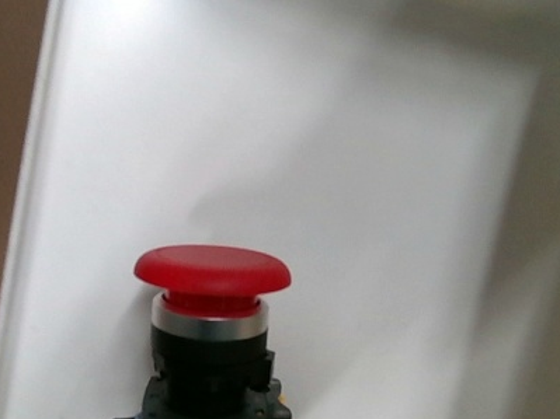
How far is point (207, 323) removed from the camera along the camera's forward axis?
127 mm

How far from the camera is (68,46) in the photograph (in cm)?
15.4

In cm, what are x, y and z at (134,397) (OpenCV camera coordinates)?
(-4.6, 5.9, 16.4)

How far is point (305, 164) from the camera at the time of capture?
175mm

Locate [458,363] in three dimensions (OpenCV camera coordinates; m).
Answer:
(0.062, 0.054, 0.191)

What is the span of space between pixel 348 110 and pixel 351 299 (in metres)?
0.06

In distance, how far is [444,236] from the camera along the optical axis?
0.614ft

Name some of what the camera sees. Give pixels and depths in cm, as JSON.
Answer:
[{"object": "button", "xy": [212, 271], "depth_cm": 12.8}, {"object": "white drawer floor", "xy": [388, 163], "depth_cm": 18.1}]

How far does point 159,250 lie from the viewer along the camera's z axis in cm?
14.3

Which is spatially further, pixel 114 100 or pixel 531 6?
pixel 531 6

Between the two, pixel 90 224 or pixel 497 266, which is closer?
pixel 90 224

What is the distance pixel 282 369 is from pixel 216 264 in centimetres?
6.2

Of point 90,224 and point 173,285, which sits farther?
point 90,224

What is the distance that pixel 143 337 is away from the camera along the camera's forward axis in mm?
163

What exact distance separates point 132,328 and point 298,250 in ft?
0.19

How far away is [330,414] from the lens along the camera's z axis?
0.597 feet

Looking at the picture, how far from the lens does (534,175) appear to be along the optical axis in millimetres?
193

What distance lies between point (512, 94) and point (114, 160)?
132 mm
